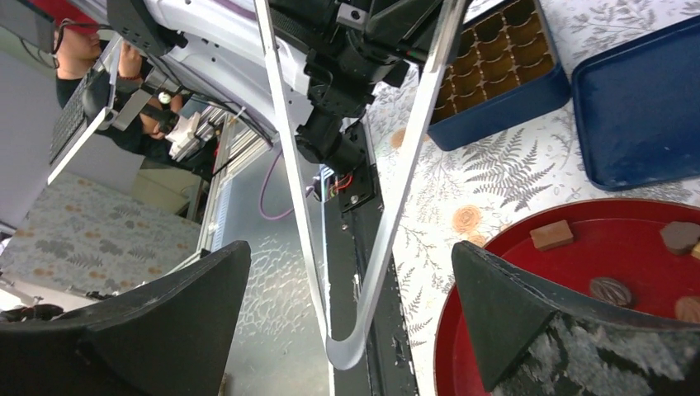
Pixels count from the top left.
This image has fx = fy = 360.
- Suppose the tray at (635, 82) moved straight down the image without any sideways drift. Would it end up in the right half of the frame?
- yes
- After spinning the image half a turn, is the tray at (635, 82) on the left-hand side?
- yes
